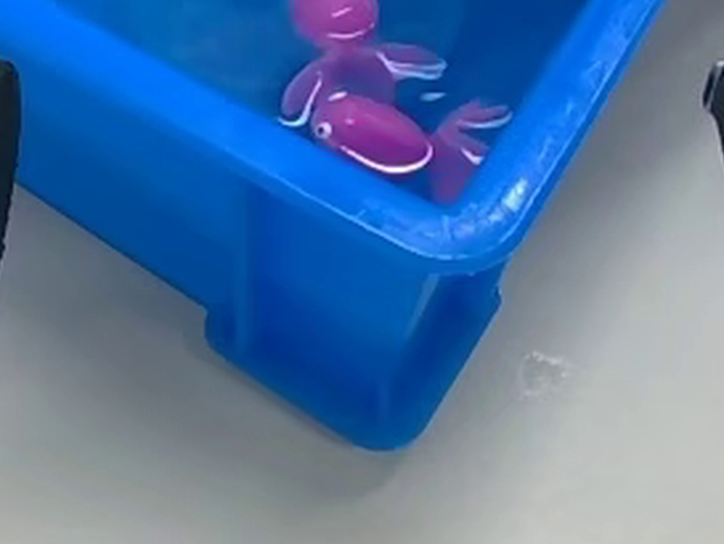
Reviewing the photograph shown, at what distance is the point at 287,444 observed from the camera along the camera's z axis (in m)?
0.20

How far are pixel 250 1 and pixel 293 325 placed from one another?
8.7 centimetres

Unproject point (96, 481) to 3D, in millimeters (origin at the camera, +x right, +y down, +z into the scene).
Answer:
(-50, 39, 199)

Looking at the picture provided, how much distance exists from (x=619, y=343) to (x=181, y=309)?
0.297 feet

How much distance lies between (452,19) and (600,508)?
10.9 centimetres

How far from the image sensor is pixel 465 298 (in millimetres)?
195

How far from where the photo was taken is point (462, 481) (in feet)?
0.68

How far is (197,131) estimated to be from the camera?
14.4cm

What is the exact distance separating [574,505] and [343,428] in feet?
0.15

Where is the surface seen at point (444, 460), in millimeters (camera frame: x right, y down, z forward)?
(16, 36, 207)

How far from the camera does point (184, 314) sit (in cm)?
21.4

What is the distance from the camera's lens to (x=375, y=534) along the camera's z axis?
199 mm

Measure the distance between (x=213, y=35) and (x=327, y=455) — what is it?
9.4cm

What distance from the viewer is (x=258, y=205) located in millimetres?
159

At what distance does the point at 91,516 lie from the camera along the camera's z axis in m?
0.20

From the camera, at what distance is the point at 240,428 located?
20.5cm

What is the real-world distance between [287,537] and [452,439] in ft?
0.12

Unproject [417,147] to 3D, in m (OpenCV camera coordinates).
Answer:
(0.011, -0.026, 0.213)
